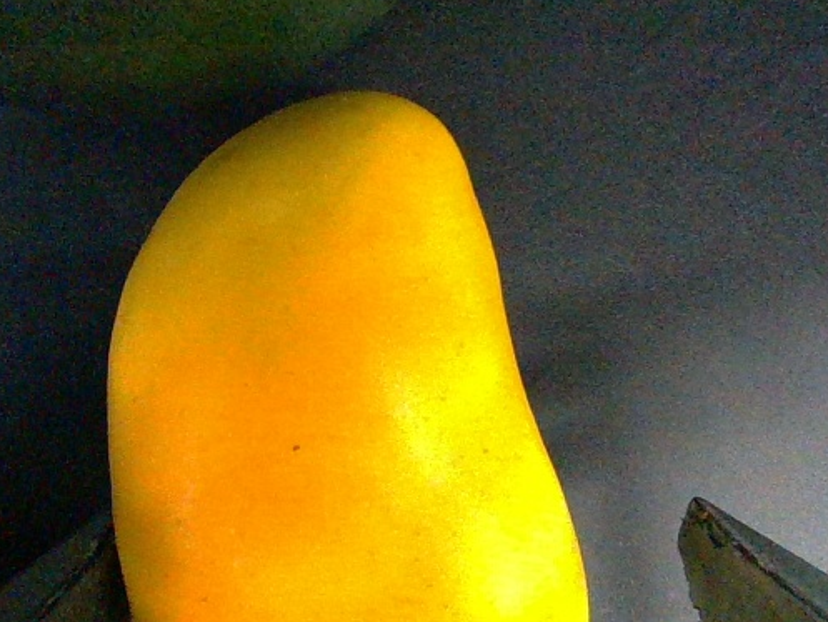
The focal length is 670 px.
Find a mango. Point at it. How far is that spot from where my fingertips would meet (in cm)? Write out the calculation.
Where the fingertips would meet: pixel (392, 513), depth ≈ 10.0 cm
Mango: pixel (340, 456), depth ≈ 7.1 cm
Ahead = object depth - fingertip depth = 7.1 - 10.0 = -2.9 cm
Right of the fingertips ≈ -0.8 cm
Down from the fingertips ≈ -1.3 cm
Total distance = sqrt(ahead^2 + right^2 + down^2) = sqrt((-2.9)^2 + (-0.8)^2 + (-1.3)^2) = 3.3 cm
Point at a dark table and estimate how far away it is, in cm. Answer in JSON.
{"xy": [738, 292], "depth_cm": 12.1}
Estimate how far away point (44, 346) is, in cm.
12.3
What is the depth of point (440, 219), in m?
0.08
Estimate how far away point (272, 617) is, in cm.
7.2
